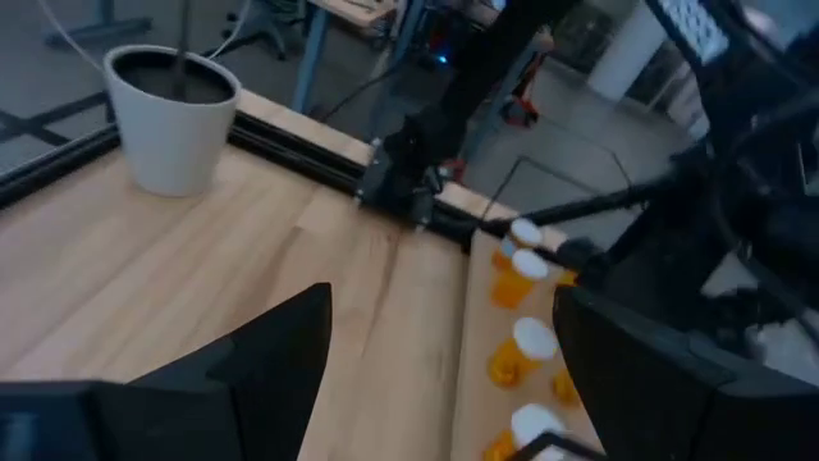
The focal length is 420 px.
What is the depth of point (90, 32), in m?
2.39
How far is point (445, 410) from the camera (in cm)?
43.9
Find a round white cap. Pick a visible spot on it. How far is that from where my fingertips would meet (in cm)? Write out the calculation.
Where the fingertips would meet: pixel (450, 306), depth ≈ 11.0 cm
Round white cap: pixel (530, 264), depth ≈ 51.3 cm
Ahead = object depth - fingertip depth = 51.3 - 11.0 = 40.3 cm
Right of the fingertips ≈ 13.6 cm
Down from the fingertips ≈ 1.8 cm
Distance = sqrt(ahead^2 + right^2 + down^2) = sqrt(40.3^2 + 13.6^2 + 1.8^2) = 42.6 cm
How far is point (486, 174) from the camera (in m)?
3.11
